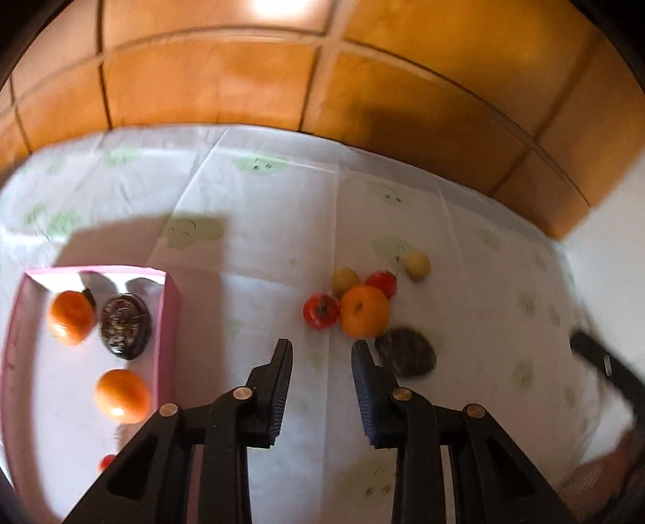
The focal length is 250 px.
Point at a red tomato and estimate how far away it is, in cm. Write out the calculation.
Pixel: (321, 313)
Opposite edges: (303, 316), (337, 305)
Apparent size = sqrt((337 - 303)**2 + (316 - 305)**2) = 36 px
Physical size ~ 2.6 cm
Distance from the camera = focal length * physical size / apparent size = 250 * 2.6 / 36 = 18.1 cm
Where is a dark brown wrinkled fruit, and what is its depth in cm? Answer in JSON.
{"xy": [404, 350], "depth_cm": 16.9}
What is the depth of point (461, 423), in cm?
6.2
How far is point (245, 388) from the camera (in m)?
0.080
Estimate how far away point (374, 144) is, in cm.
34.4
